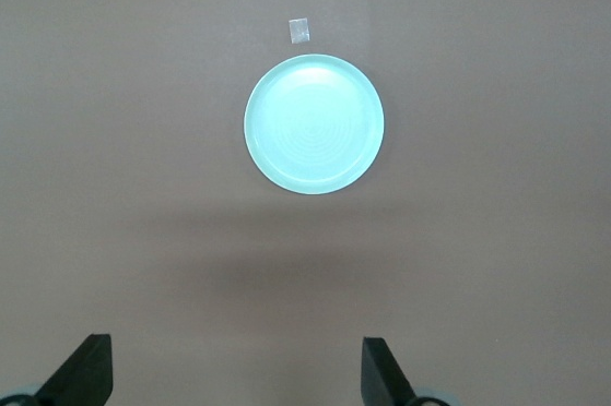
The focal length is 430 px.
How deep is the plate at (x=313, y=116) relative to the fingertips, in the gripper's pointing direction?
411 millimeters
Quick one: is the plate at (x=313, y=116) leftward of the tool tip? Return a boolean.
false
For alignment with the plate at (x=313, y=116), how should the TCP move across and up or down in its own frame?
74 millimeters to the right; 119 millimeters up
